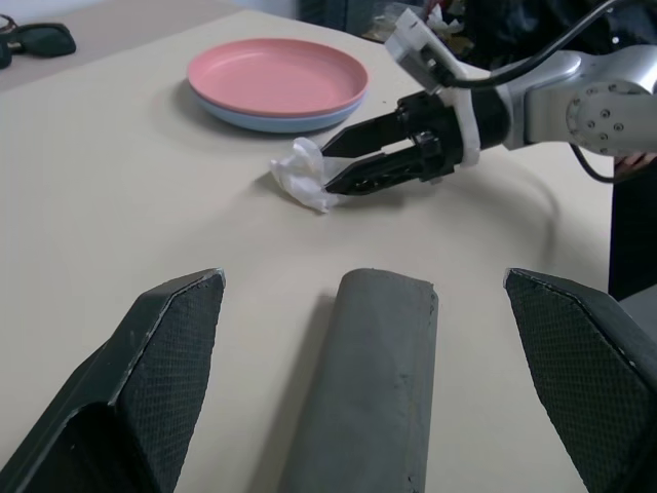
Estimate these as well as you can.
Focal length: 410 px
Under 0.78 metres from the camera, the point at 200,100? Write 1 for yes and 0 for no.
1
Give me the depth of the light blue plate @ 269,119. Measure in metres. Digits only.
0.37
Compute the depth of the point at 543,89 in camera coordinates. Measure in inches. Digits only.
11
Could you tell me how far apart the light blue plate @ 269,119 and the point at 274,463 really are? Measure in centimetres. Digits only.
29
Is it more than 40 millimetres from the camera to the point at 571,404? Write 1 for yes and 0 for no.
1
